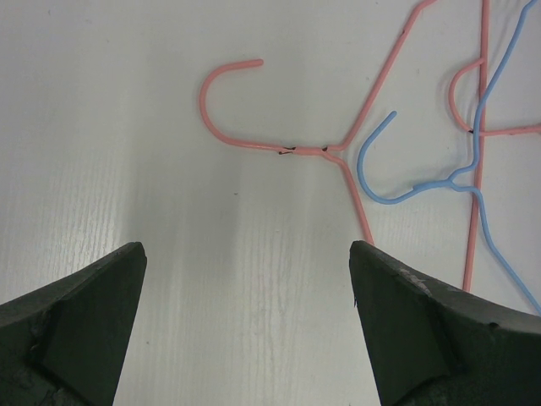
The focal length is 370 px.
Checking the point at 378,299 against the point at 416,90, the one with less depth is the point at 378,299.
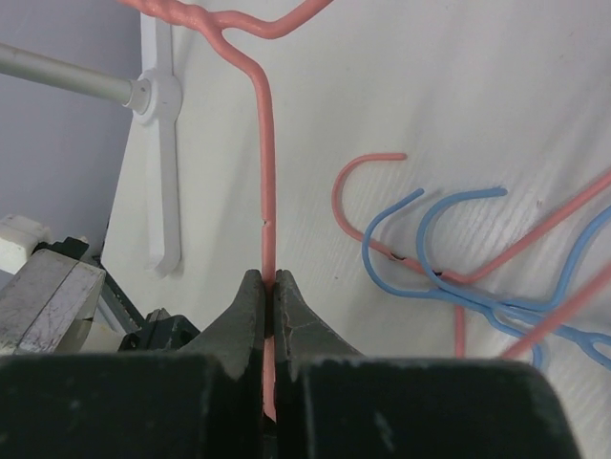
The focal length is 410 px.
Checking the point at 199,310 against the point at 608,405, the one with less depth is the point at 608,405.
